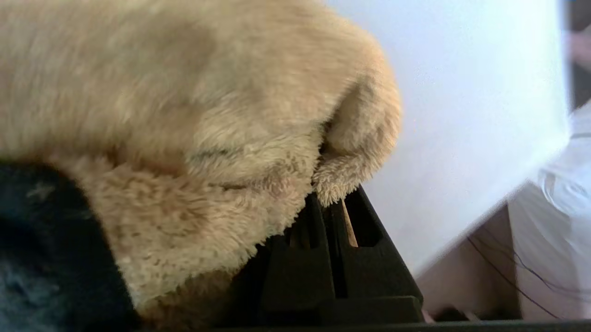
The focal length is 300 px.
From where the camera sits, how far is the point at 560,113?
159 millimetres

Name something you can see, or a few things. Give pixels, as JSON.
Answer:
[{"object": "towel", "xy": [184, 115]}]

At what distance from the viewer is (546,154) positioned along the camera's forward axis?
16.7 cm
